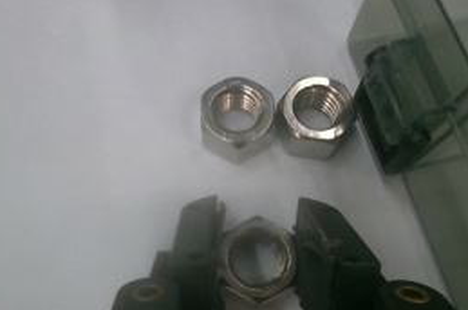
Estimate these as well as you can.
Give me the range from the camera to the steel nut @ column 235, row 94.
4.5 in

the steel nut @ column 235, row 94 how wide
0.8 in

